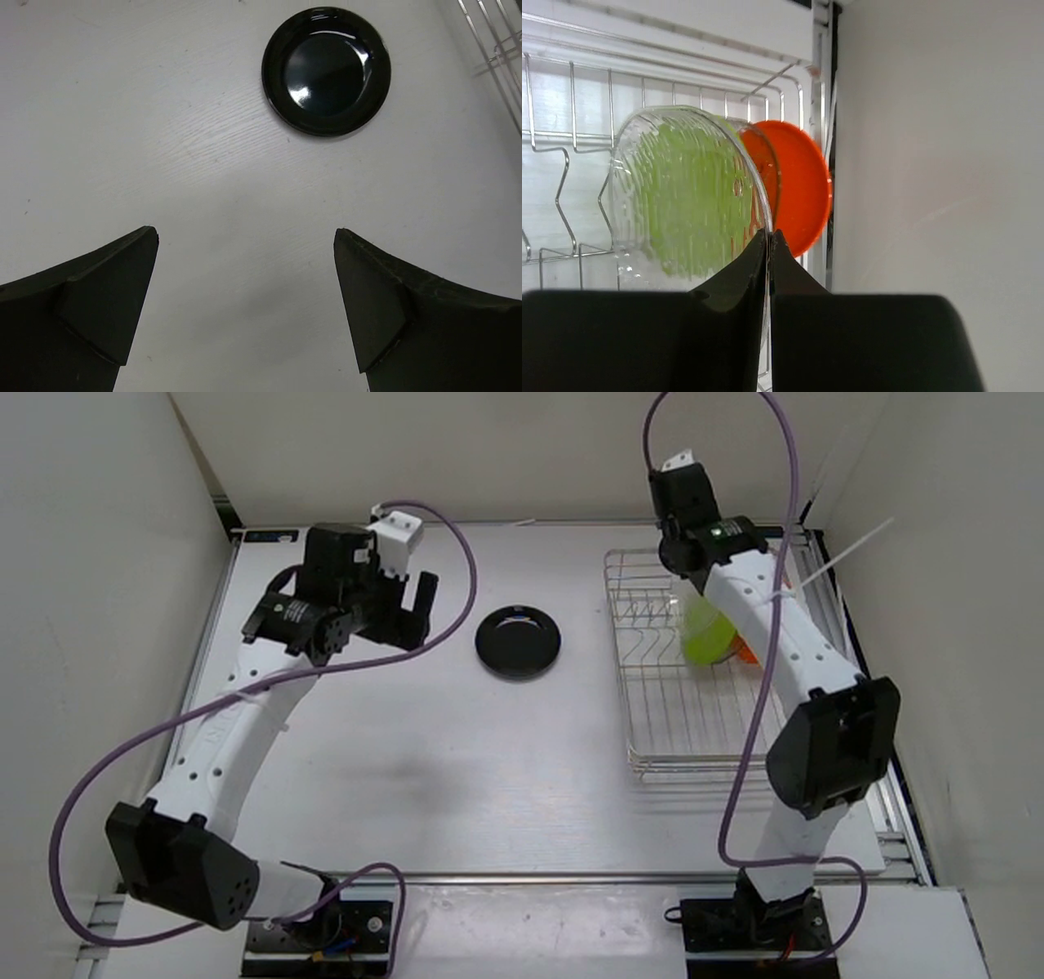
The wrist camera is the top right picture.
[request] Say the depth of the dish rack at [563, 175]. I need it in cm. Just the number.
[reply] 29.7
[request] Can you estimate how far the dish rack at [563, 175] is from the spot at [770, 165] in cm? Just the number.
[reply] 19.7
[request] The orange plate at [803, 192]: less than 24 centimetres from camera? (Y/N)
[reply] N
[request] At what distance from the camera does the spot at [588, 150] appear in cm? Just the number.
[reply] 30.9
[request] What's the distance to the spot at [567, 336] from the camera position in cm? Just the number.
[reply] 3.0
